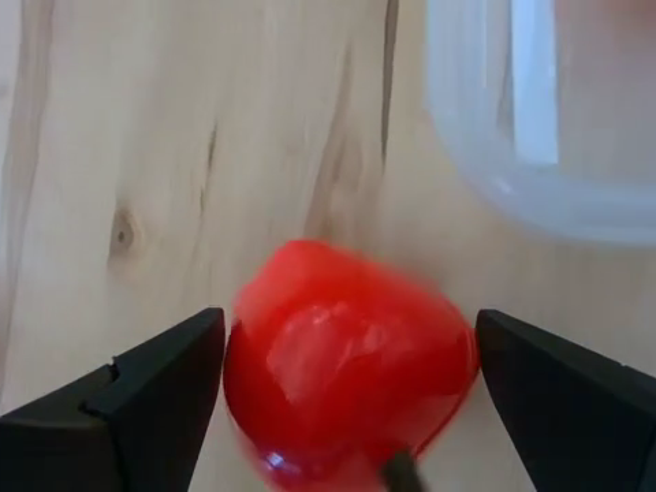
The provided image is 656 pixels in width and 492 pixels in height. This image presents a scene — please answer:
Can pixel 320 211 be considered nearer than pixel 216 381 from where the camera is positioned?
No

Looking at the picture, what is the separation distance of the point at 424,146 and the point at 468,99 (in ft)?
0.065

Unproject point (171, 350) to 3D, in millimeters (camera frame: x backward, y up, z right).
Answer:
(-79, -19, -28)

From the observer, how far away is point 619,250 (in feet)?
0.424

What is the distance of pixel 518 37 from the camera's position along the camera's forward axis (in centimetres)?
13.7

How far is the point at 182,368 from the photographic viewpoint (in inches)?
3.08

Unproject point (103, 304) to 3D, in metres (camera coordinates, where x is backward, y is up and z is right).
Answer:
(-0.142, -0.019, -0.074)

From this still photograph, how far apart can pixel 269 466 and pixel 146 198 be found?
0.095 m

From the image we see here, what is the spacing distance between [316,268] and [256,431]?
0.116ft

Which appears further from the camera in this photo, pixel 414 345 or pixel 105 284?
pixel 105 284

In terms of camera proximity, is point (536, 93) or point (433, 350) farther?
point (536, 93)

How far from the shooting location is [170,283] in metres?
0.141

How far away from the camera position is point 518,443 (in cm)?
9.0

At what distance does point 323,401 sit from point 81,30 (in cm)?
15.2

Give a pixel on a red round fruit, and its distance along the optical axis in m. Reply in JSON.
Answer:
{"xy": [349, 361], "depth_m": 0.083}

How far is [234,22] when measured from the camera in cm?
14.7

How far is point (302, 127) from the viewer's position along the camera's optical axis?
141 millimetres

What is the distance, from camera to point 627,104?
13.3cm
